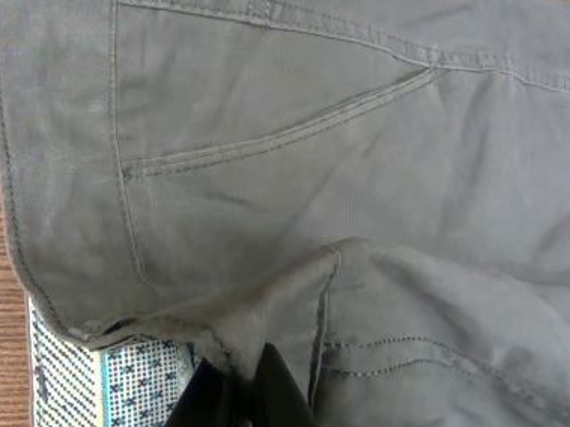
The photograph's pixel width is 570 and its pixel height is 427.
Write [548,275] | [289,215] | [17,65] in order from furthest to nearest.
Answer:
[548,275]
[289,215]
[17,65]

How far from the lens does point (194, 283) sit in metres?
0.170

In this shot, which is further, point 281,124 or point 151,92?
point 281,124

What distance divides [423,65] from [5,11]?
0.572 ft

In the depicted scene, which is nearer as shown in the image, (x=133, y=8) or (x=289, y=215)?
(x=133, y=8)

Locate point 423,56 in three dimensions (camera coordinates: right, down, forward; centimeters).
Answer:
(6.4, -7.4, 23.0)

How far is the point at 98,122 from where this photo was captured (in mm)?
159

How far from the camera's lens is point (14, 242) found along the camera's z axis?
14.2 cm

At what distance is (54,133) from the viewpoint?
0.151 m

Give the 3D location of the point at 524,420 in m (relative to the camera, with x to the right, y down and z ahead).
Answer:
(0.110, 0.095, 0.236)

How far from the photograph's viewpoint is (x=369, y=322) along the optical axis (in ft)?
0.644

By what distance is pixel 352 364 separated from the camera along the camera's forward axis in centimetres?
19.3

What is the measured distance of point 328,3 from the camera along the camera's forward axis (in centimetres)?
20.7

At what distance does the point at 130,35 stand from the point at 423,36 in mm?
138

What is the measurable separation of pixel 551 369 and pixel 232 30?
20.8 centimetres

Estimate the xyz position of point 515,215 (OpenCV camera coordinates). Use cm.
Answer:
(11.3, 0.1, 25.0)

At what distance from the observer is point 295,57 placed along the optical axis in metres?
0.197

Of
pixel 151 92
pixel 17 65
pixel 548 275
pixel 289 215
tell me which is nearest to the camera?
pixel 17 65

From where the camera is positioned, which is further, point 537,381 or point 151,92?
point 537,381

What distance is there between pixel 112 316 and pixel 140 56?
0.090 meters

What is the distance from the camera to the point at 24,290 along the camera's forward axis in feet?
0.465

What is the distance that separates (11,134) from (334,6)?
14.0 centimetres

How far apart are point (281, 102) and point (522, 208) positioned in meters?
0.141
